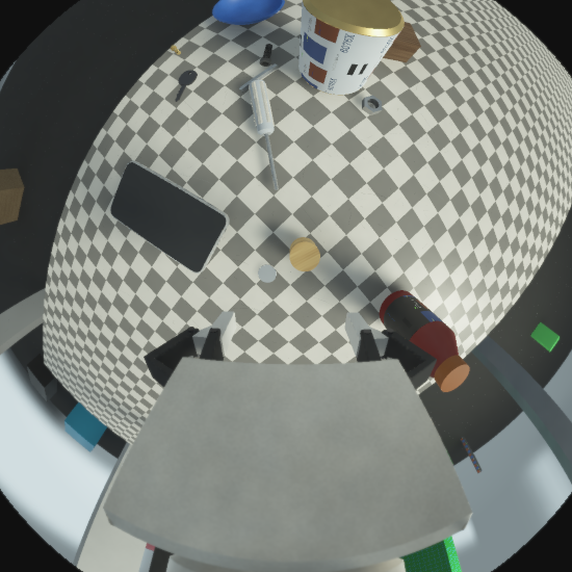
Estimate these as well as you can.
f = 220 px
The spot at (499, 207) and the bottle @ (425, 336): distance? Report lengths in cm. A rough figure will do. approx. 24 cm
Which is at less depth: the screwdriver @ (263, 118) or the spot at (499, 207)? the screwdriver @ (263, 118)
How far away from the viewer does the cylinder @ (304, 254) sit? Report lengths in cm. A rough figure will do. approx. 20 cm
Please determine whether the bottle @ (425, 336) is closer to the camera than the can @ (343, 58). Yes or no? no
